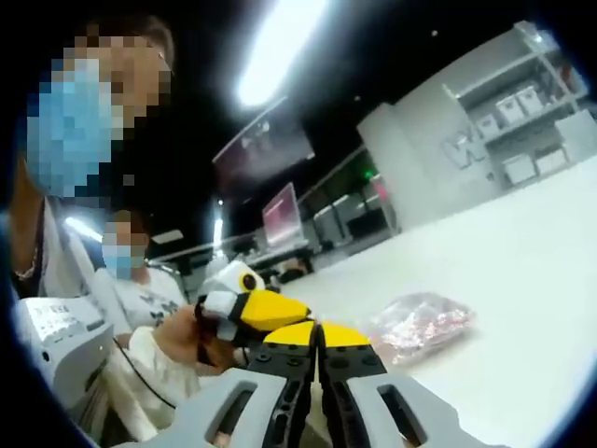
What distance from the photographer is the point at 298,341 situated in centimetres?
8.8

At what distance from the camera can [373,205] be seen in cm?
363.3

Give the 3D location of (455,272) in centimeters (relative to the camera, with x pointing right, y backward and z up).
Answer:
(19.5, -21.4, -5.3)

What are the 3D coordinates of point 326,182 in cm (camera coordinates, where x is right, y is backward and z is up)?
(32.3, -448.0, 116.3)

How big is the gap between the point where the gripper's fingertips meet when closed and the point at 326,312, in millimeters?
168

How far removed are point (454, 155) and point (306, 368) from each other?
10.003 feet

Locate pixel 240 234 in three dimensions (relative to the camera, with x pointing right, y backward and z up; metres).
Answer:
(-1.868, -4.932, -0.050)

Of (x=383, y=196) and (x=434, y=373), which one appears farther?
(x=383, y=196)

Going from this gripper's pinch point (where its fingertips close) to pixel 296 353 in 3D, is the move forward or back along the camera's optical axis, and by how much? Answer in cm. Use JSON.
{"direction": "back", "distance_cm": 5.0}

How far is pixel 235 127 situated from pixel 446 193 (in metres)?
3.131

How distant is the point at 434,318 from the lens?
10.7cm

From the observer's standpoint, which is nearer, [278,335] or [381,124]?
[278,335]

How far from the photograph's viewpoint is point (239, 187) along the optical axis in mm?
939

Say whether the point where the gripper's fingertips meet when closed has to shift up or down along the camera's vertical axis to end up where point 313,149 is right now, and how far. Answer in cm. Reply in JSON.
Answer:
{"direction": "up", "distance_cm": 37.5}

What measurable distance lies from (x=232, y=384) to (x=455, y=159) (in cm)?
306.9

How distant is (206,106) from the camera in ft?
5.919

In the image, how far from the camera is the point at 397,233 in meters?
2.909

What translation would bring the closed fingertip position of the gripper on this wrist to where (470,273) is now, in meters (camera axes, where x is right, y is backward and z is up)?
(0.185, -0.057, 0.005)

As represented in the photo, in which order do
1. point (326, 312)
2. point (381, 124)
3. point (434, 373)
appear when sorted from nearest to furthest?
point (434, 373)
point (326, 312)
point (381, 124)

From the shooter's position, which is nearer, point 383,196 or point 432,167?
point 432,167

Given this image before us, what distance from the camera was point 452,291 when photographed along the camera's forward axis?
169mm

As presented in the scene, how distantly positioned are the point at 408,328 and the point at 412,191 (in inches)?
115.65

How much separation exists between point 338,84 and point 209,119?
1770mm

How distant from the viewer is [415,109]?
2332 millimetres

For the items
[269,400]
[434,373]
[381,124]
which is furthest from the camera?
[381,124]

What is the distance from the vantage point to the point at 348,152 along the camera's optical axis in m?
3.804

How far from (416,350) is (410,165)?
2988 millimetres
